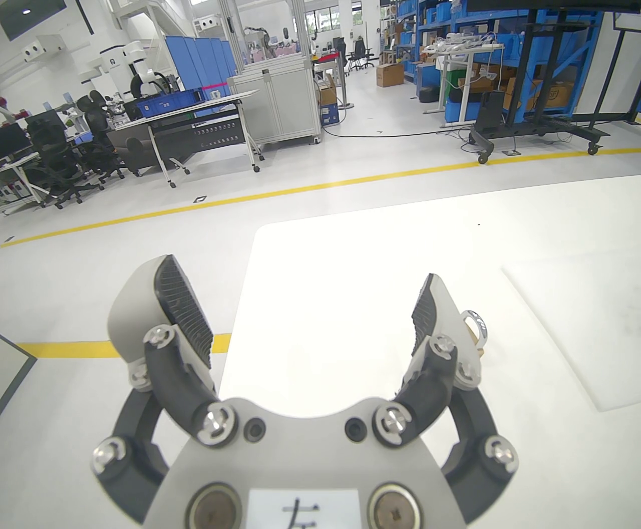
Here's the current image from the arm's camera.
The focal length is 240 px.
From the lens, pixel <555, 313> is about 27.8 centimeters away.
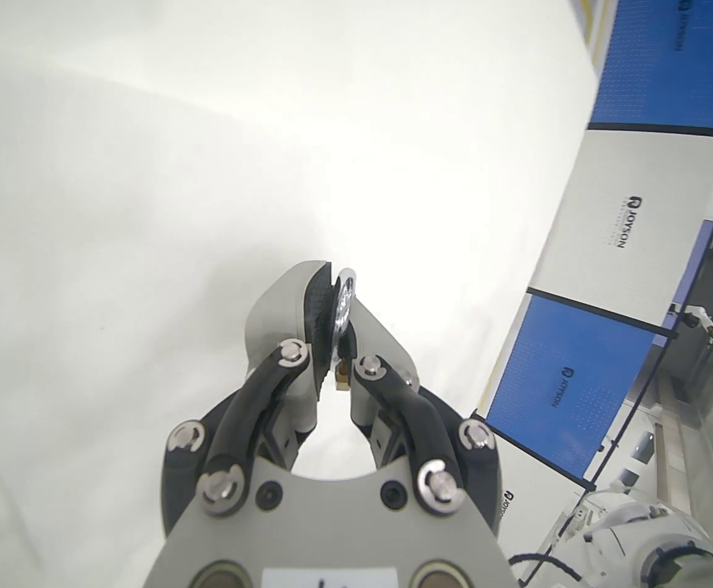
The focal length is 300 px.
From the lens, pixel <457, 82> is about 18.2 centimeters away.
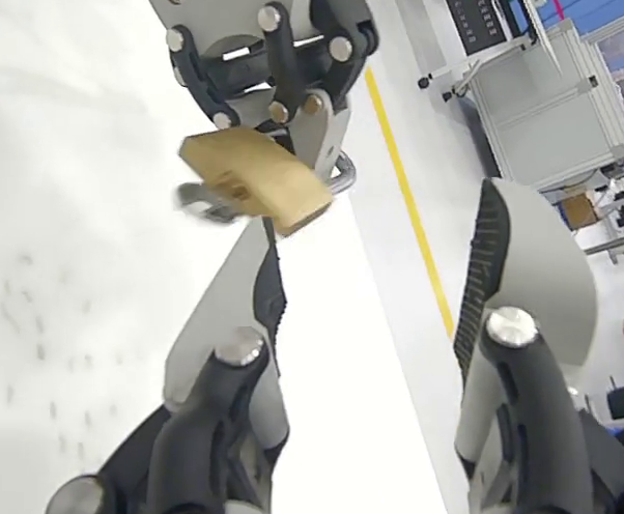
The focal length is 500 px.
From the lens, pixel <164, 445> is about 7.7 centimeters away.
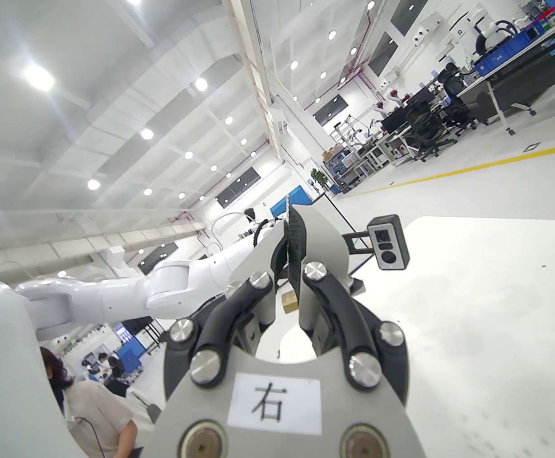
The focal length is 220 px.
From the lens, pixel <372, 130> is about 583.5 centimeters away.
